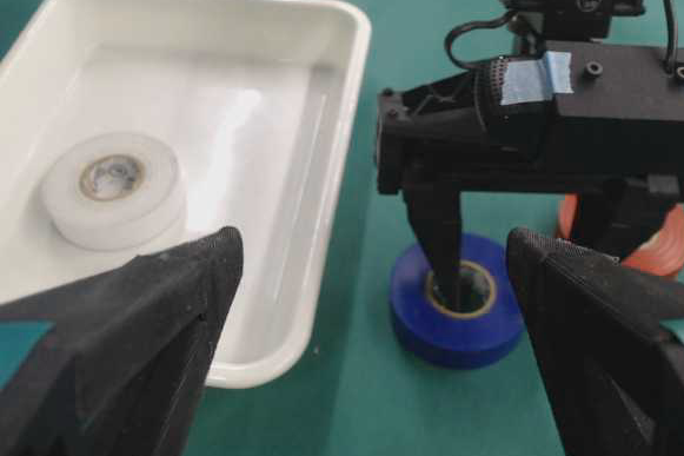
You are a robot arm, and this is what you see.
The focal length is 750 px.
Question: Can I get the width of the white tape roll @ x=113, y=192? Use a full sentence.
Answer: Measured across, the white tape roll @ x=113, y=192 comes to 7.5 centimetres.

Question: Estimate the distance that separates the white tape roll @ x=113, y=192 and the red roll @ x=661, y=257. Use a full sentence.
Answer: The vector from the white tape roll @ x=113, y=192 to the red roll @ x=661, y=257 has a length of 30.8 centimetres.

